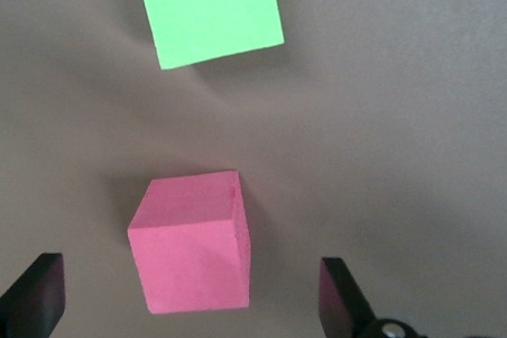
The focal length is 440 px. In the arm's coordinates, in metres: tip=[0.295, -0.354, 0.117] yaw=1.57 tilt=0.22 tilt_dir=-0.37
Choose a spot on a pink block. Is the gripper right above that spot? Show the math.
Pink block: at (187, 233)
Where the gripper would land: (219, 154)
Offset right in the picture: about -0.012 m
Offset up in the picture: about -0.022 m
Picture right, in the arm's axes = (cos(yaw), sin(yaw)) = (cos(1.57), sin(1.57)) = (0.001, 1.000)
Picture up, in the arm's axes = (-sin(yaw), cos(yaw)) = (-1.000, 0.001)
Move = offset right * picture right + offset up * picture up = -0.012 * (0.001, 1.000) + (-0.022) * (-1.000, 0.001) = (0.022, -0.012) m
Goal = tip + move = (0.295, -0.354) + (0.022, -0.012) = (0.317, -0.366) m
Distance to move = sqrt(0.022^2 + (-0.012)^2) = 0.025 m
Lined up (within 0.02 m)? 0.025 >= 0.02, so no
